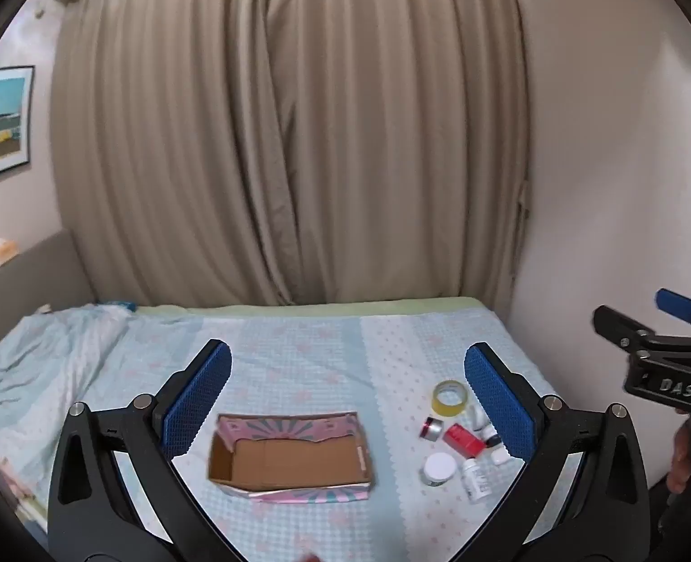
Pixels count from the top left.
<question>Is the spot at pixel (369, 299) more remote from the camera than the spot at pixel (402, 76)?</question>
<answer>Yes</answer>
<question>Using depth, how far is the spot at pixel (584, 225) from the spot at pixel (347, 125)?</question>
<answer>The distance from the spot at pixel (584, 225) to the spot at pixel (347, 125) is 34.2in.</answer>
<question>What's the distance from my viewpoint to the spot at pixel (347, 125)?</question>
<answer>Looking through the camera, the spot at pixel (347, 125) is about 32.1in away.</answer>
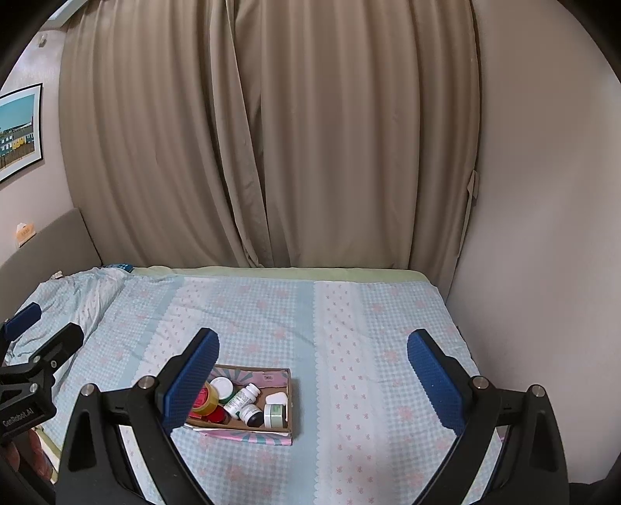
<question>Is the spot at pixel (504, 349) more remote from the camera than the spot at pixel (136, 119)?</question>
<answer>No</answer>
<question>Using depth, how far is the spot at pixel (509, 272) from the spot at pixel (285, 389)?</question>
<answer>The distance from the spot at pixel (509, 272) to the spot at pixel (285, 389) is 33.7in.</answer>
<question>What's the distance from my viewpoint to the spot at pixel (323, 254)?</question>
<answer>Looking through the camera, the spot at pixel (323, 254) is about 41.6in away.</answer>
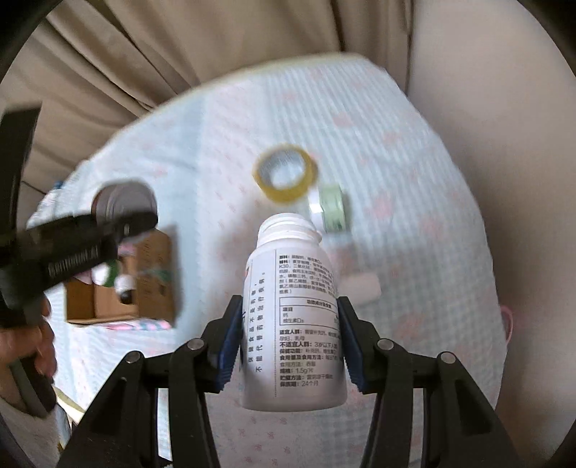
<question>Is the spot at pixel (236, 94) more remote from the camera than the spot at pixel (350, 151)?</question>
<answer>Yes</answer>
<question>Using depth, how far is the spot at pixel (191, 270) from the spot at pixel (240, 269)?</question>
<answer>The distance from the spot at pixel (191, 270) to the spot at pixel (240, 269) is 3.8in.</answer>
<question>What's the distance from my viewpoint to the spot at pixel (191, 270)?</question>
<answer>Looking through the camera, the spot at pixel (191, 270) is about 14.5in away.</answer>
